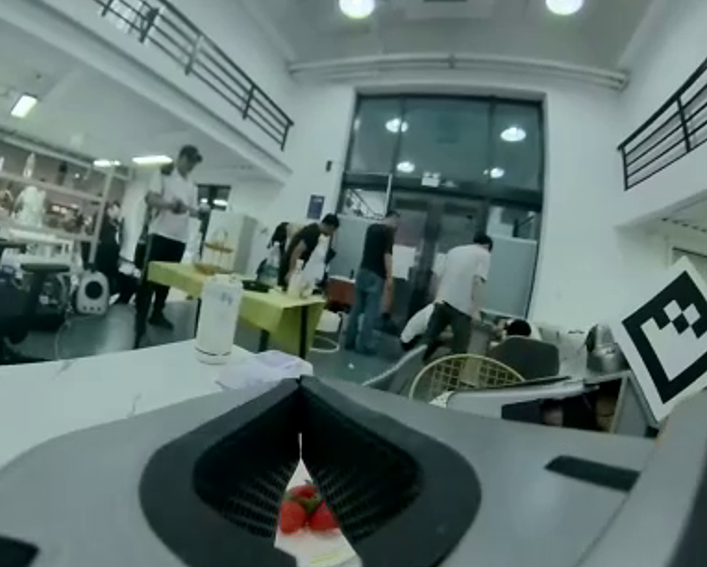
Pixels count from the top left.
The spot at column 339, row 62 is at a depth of 4476 mm.
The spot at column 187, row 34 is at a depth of 2398 mm.
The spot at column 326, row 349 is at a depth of 3454 mm.
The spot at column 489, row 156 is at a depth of 4722 mm.
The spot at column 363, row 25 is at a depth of 4341 mm.
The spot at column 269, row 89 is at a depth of 4442 mm.
